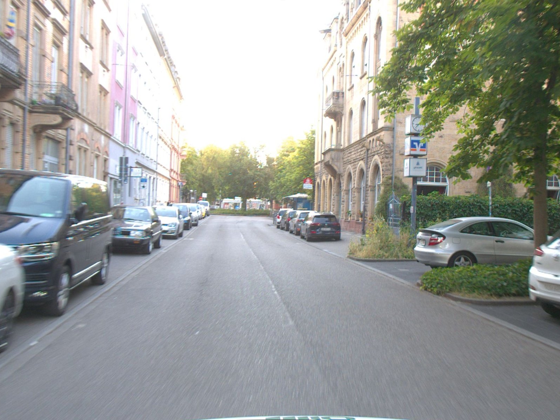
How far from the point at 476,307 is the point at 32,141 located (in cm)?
1722

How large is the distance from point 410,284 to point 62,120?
48.9 feet

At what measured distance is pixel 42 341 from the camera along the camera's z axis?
6.46 meters

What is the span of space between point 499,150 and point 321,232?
686 inches

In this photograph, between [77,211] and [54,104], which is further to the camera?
[54,104]

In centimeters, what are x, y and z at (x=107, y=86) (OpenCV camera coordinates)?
(-986, -672, 3220)

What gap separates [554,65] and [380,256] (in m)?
9.24

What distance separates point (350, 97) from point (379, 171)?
795cm

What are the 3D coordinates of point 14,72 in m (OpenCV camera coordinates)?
(-7.31, -3.60, 15.52)

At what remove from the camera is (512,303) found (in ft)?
32.2

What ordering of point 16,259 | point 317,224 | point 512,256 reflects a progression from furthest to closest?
point 317,224
point 512,256
point 16,259

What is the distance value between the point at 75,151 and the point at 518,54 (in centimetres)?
2127

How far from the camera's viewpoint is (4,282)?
219 inches

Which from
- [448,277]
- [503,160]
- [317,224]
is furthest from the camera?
[317,224]

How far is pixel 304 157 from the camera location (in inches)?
2721

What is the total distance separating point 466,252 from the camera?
13.6 meters

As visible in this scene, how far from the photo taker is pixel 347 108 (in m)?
38.1

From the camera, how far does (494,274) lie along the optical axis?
1069 centimetres

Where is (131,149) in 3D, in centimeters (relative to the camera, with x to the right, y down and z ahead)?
(-1048, -405, 3993)

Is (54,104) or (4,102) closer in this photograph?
(4,102)

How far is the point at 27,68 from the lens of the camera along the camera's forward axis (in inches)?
761

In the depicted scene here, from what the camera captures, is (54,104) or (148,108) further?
(148,108)

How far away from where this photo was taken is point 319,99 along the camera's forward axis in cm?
5071
